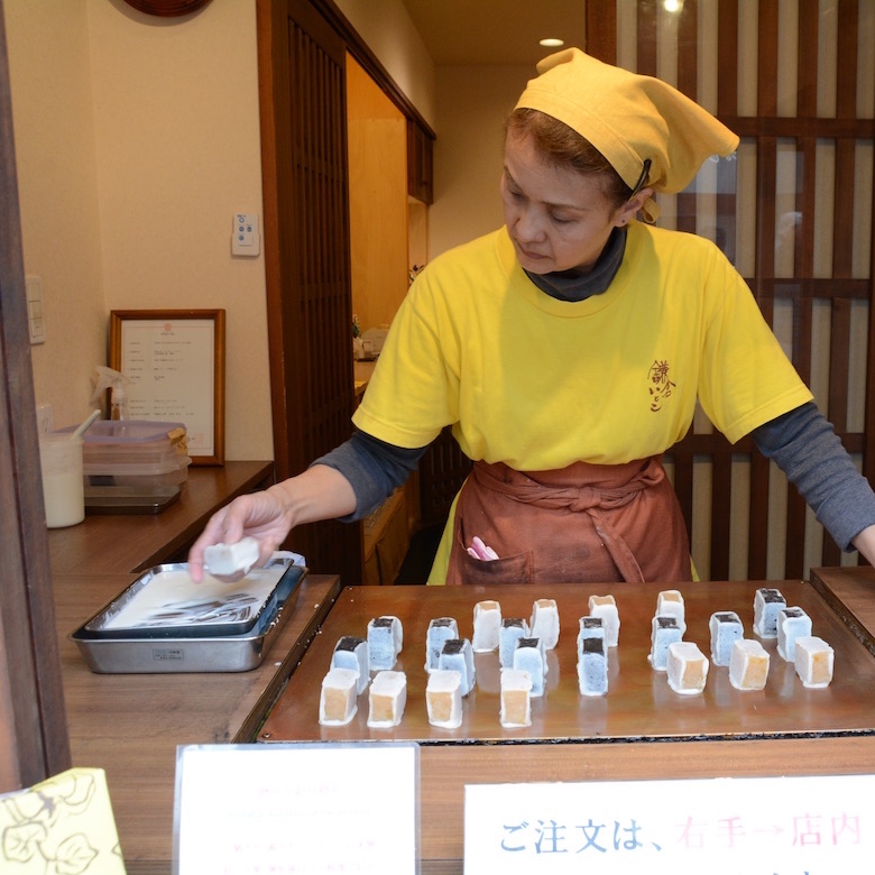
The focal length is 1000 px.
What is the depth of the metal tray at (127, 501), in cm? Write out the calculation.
Edges: (84, 498), (179, 497)
Physical size ≈ 20.7 cm
Size in the image = √((179 - 84)² + (498 - 497)²) = 95 px
Distance from the camera = focal length · physical size / size in the image = 1000 · 20.7 / 95 = 217.9 cm
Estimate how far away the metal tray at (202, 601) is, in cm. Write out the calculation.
Edges: (75, 633), (302, 559)
Physical size ≈ 29.3 cm
Size in the image = √((302 - 75)² + (633 - 559)²) = 239 px
Distance from the camera = focal length · physical size / size in the image = 1000 · 29.3 / 239 = 122.6 cm
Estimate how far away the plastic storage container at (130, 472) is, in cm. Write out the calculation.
Edges: (82, 460), (191, 460)
Physical size ≈ 24.1 cm
Size in the image = 191 - 82 = 109 px
Distance from the camera = focal length · physical size / size in the image = 1000 · 24.1 / 109 = 221.1 cm
